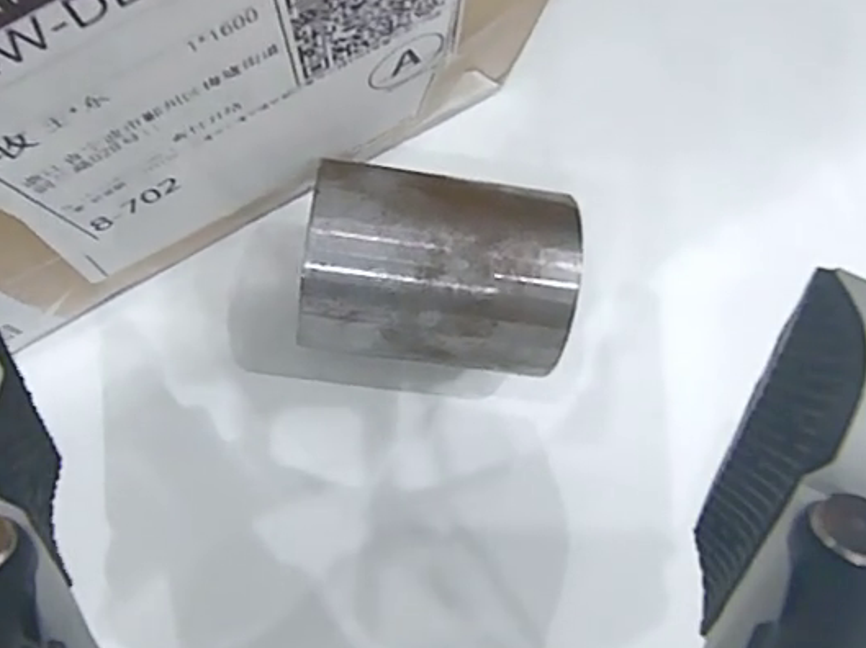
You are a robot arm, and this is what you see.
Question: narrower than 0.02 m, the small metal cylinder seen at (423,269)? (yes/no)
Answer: no

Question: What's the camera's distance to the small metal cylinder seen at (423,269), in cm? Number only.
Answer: 13.8

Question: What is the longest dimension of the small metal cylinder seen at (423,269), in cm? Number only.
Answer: 4.9

